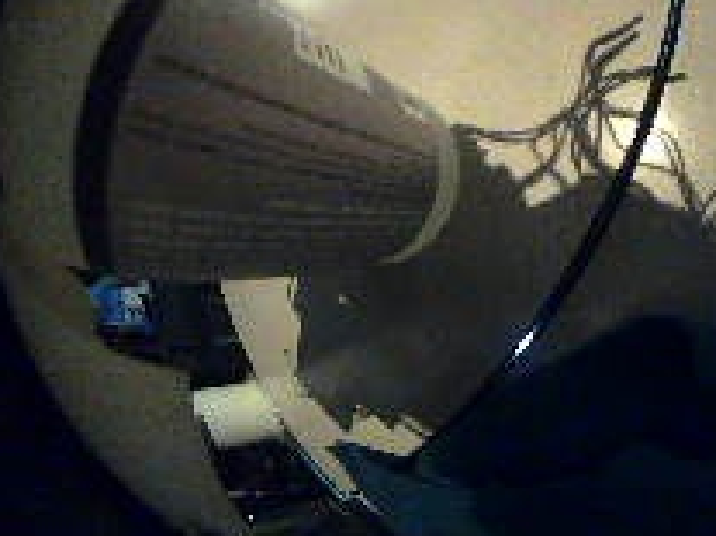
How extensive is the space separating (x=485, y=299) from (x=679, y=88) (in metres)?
0.109

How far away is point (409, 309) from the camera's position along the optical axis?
12.6 centimetres

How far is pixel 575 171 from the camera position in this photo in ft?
0.200

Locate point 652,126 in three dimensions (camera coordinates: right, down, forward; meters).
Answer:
(0.095, -0.035, 0.039)

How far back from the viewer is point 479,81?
3.17 inches

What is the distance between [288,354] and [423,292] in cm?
16.7

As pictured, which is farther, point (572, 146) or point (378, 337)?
point (378, 337)

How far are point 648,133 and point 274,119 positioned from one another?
0.356 ft

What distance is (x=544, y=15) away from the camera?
0.163 feet

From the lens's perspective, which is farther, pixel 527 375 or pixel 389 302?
pixel 389 302

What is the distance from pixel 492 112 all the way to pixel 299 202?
0.084 meters

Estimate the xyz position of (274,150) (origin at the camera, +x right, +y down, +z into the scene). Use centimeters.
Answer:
(-1.5, -1.8, 4.2)

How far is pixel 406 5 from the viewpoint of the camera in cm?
10.4

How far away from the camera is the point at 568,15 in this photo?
0.042m

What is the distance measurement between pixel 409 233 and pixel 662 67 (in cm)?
11.1

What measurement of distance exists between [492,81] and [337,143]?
81 mm

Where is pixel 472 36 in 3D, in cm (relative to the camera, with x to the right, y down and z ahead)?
(4.7, -10.4, 7.7)

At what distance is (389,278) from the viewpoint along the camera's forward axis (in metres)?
0.133

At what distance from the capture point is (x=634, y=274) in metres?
0.056

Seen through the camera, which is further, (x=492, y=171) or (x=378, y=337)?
(x=378, y=337)

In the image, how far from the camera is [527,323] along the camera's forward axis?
0.276ft
